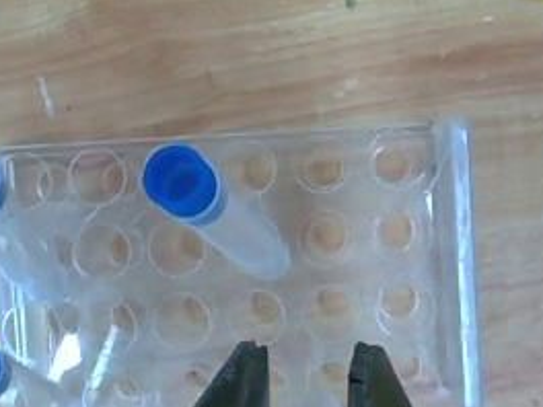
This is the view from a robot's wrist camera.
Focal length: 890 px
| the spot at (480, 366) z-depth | 25.0 cm |
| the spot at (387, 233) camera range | 25.4 cm |
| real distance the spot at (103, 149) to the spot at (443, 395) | 12.1 cm |
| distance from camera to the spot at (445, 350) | 25.1 cm |
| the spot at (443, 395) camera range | 25.1 cm |
